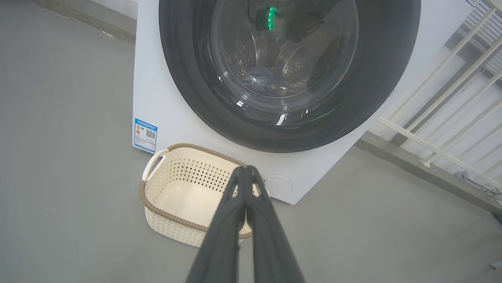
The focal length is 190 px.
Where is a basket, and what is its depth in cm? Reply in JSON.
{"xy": [182, 189], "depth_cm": 57.2}
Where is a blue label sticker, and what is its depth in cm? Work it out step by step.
Location: (145, 130)
Edges: (134, 134), (156, 137)
Apparent span = √((156 - 134)² + (137 - 134)²) = 22 px
Physical span ≈ 6.7 cm
Distance = focal length × physical span / apparent span = 190 × 6.7 / 22 = 57.9 cm
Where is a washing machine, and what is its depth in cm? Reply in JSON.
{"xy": [269, 76], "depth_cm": 45.4}
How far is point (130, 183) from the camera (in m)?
0.521
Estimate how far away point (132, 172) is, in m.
0.549
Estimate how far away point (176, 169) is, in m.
0.555
